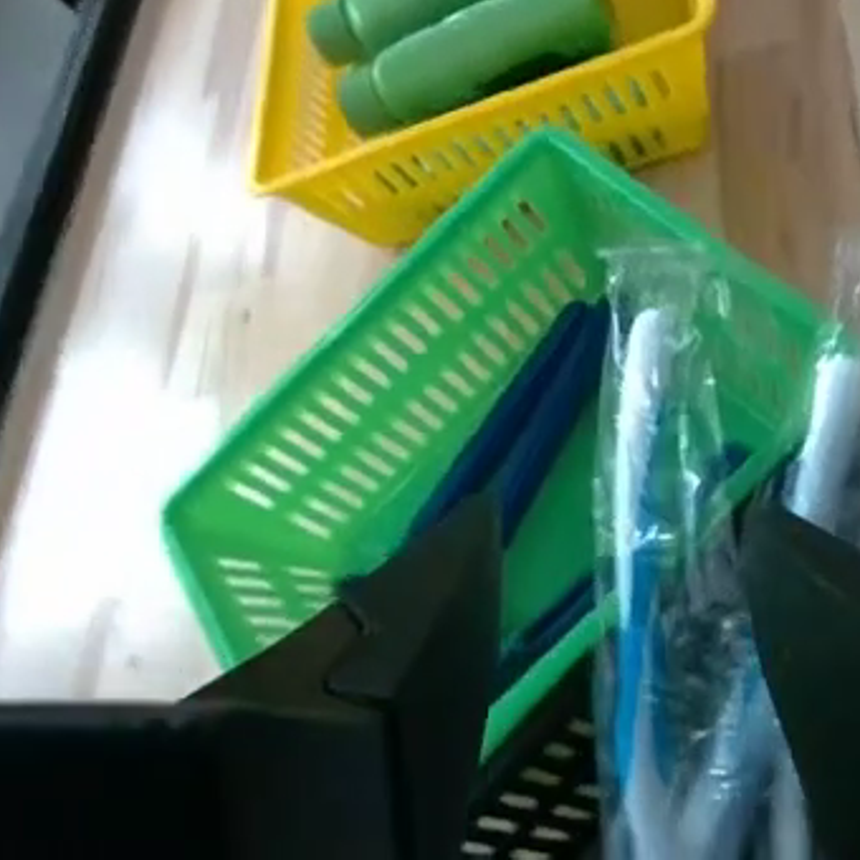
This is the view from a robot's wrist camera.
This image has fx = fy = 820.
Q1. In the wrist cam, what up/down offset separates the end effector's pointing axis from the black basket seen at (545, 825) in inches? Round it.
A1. down by 4

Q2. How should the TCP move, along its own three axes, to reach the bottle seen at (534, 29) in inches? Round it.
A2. left by 1, then up by 3, then forward by 9

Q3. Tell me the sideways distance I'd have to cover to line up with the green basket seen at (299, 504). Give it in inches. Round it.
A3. left by 4

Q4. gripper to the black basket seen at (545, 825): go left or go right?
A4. left

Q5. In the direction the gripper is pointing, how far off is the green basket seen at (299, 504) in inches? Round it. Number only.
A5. 5

